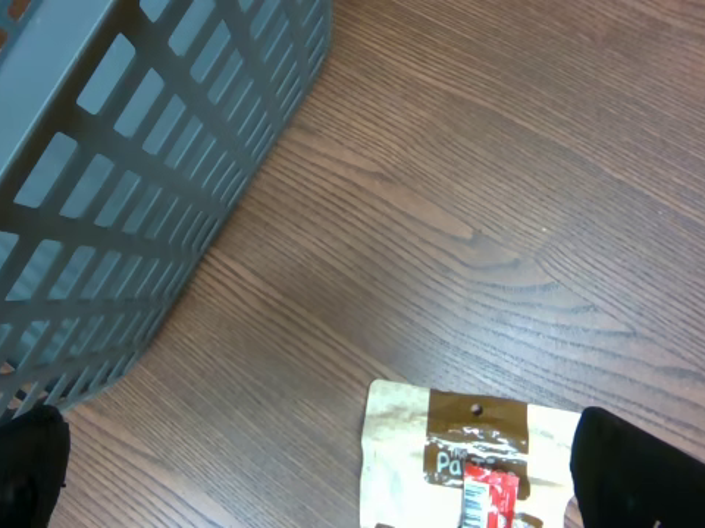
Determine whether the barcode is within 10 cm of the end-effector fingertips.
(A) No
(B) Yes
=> A
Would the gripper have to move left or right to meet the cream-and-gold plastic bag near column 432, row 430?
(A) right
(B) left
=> A
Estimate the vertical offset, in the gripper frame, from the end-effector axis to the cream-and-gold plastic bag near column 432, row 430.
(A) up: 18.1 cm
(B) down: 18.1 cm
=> B
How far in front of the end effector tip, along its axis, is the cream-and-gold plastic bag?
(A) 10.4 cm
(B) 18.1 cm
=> B
